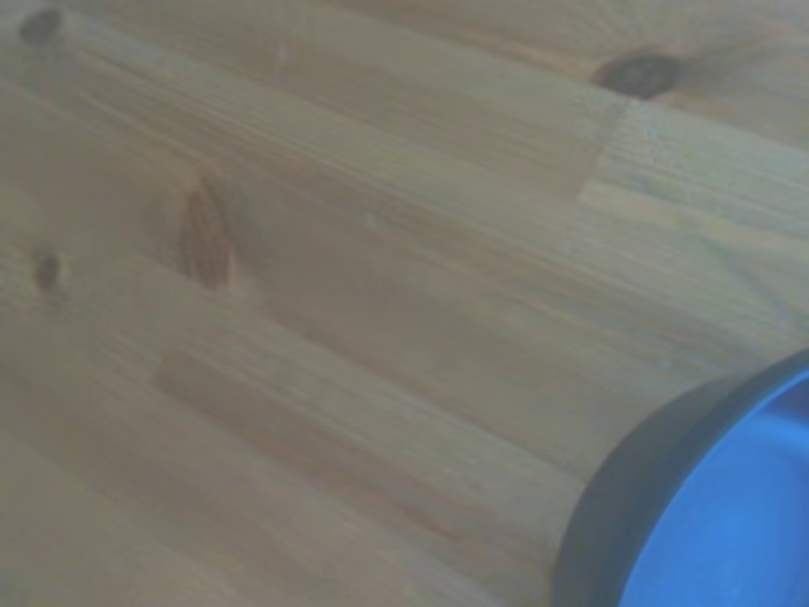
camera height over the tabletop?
Approximately 264 mm
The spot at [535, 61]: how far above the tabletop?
Approximately 0 mm
